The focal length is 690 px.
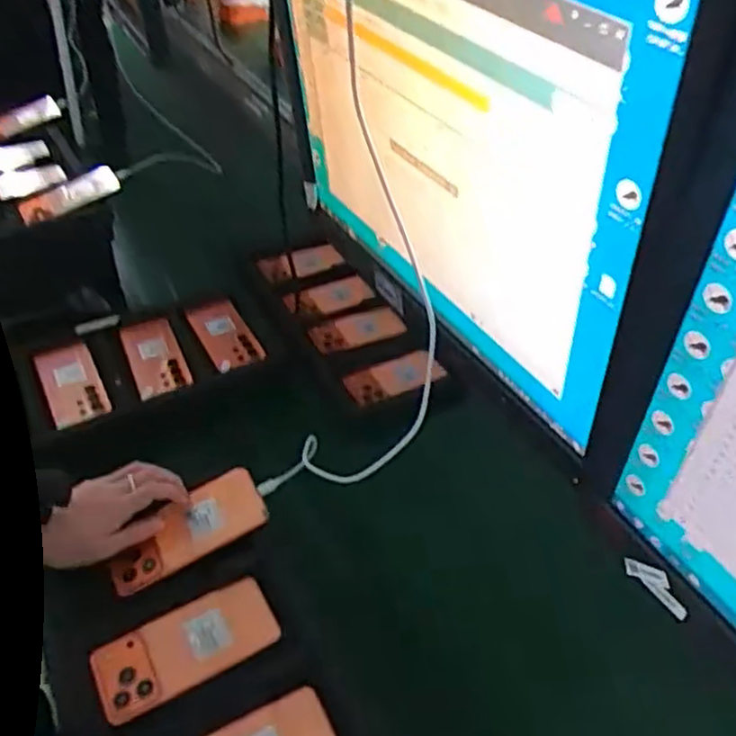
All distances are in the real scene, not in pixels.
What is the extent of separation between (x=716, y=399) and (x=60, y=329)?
3.212 ft

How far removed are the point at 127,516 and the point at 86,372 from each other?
392mm

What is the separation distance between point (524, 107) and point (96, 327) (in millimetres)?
870

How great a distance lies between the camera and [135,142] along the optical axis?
1.551 m

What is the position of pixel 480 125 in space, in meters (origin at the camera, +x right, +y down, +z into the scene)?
(0.060, -0.129, 0.368)

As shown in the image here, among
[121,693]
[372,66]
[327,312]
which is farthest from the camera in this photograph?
[327,312]

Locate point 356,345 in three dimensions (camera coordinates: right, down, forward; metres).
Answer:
(-0.019, -0.037, 1.145)

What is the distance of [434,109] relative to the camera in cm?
39.8

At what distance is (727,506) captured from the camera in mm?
317

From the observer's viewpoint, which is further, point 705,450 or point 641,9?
point 705,450

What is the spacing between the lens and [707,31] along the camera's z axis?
0.230 meters

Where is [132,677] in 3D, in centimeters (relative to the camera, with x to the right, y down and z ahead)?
(-20.6, 27.1, 60.6)

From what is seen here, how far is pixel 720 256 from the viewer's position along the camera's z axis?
0.879 feet

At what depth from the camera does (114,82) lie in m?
1.452

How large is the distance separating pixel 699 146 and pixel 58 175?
1.147 m

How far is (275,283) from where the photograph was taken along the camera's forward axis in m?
1.263

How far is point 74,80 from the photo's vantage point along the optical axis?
4.839 ft

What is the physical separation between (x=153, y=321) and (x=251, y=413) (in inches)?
9.89

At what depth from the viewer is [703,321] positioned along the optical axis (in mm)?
289

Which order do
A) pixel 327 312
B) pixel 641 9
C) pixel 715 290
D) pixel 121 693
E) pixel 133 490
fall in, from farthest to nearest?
1. pixel 327 312
2. pixel 133 490
3. pixel 121 693
4. pixel 715 290
5. pixel 641 9

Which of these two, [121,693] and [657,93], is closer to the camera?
[657,93]

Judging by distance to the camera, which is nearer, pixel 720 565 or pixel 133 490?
pixel 720 565

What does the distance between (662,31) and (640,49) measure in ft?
0.041
